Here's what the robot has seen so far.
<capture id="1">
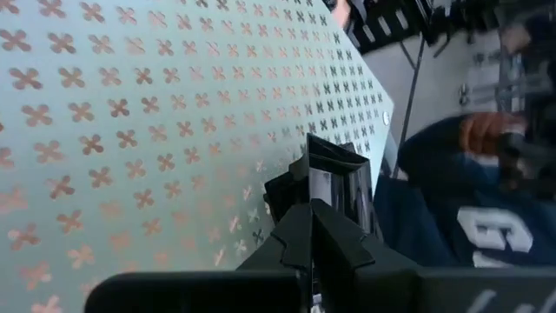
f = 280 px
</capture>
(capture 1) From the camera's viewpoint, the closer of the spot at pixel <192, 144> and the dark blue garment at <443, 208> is the spot at pixel <192, 144>.
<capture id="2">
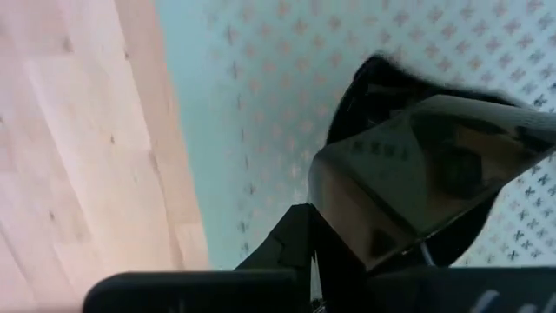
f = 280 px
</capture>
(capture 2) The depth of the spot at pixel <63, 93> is 26.1 cm.
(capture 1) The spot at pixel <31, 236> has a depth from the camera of 8.3 cm.
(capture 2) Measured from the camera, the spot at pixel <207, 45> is 13.1 cm away.
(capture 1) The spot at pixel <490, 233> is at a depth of 51.0 cm.
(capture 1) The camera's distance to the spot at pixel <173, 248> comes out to 11.2 cm.
